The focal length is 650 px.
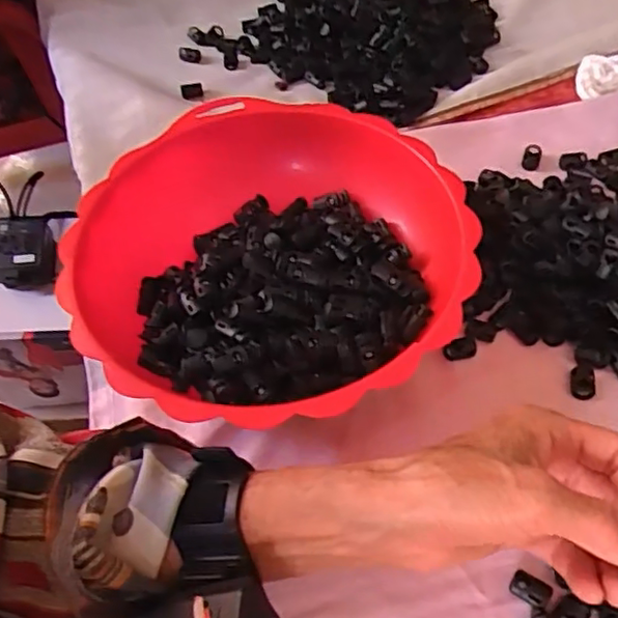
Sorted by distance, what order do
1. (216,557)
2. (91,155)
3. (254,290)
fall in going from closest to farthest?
(216,557) < (254,290) < (91,155)

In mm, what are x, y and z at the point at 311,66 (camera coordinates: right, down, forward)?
(2, -222, 598)

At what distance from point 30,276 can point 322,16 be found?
51.7cm

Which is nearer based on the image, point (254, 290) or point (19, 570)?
point (19, 570)

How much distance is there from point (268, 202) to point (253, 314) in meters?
0.131

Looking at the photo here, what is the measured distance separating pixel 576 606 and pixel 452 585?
6.1 centimetres

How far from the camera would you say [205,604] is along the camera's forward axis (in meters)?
0.281

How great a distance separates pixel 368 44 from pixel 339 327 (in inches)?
12.66

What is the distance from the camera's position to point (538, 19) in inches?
24.04

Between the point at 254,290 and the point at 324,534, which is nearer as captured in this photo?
the point at 324,534

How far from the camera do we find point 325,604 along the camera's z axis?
1.083 feet

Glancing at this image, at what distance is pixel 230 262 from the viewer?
407 mm

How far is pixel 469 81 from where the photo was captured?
0.571 metres

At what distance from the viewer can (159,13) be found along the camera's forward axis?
653 millimetres

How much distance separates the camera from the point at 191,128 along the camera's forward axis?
1.509ft

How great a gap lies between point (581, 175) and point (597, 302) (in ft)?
0.438

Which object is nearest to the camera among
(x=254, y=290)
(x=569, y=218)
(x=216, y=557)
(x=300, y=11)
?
(x=216, y=557)

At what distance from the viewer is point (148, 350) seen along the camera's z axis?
398 millimetres

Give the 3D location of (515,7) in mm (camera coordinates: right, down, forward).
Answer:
(202, -294, 635)

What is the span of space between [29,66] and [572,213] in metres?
0.654

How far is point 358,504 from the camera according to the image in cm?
27.6

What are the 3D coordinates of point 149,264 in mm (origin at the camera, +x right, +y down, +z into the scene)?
(-107, -30, 440)

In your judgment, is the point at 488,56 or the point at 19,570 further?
the point at 488,56
